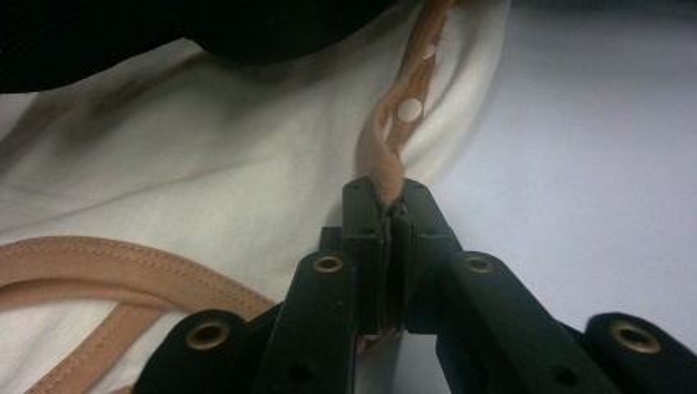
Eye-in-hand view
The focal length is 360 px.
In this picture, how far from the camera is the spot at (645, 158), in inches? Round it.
4 in
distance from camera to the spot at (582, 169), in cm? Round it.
11 cm
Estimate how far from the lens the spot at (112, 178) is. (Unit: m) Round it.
0.13 m
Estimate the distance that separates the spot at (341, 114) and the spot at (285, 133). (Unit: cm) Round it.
2 cm
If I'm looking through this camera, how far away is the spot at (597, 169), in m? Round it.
0.11 m
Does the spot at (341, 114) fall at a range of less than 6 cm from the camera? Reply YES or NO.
NO
